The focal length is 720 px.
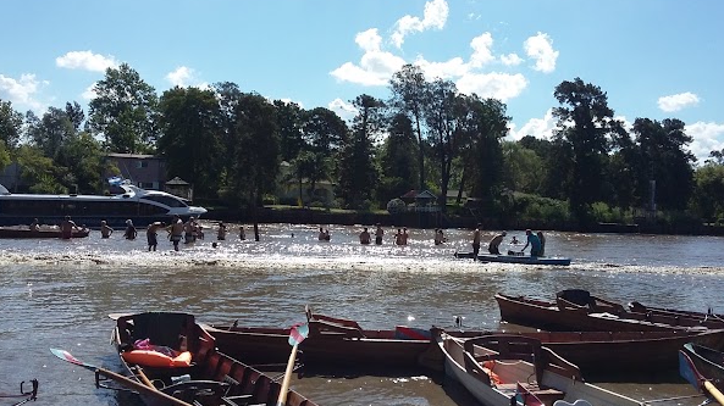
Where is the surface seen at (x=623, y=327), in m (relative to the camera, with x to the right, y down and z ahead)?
(6.62, 3.16, 18.13)

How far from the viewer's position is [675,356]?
51.3ft

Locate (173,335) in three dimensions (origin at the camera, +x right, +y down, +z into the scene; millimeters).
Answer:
(-3799, 2689, 14526)

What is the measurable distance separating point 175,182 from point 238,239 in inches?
1081

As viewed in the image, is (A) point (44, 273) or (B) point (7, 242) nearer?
(A) point (44, 273)

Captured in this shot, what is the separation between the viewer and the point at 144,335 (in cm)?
1450

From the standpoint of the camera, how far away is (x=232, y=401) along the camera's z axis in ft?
36.4

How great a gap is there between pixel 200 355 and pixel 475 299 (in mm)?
14311

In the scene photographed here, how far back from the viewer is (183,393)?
37.2 feet

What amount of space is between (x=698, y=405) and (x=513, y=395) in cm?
377

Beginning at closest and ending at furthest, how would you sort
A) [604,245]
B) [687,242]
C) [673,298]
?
[673,298] < [604,245] < [687,242]

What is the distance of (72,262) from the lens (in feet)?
107

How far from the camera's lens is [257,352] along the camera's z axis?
15.1 m

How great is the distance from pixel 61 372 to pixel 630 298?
2148cm

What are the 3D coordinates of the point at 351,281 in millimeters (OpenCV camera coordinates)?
(-462, 3293, 30205)

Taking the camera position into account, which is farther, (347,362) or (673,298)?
(673,298)

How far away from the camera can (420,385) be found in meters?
14.3

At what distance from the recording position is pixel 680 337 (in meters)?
15.6

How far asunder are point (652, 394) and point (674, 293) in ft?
55.9

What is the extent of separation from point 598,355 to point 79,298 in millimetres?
16385

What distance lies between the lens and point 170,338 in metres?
14.5

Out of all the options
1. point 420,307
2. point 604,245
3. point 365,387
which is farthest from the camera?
point 604,245

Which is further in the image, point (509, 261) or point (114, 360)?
point (509, 261)
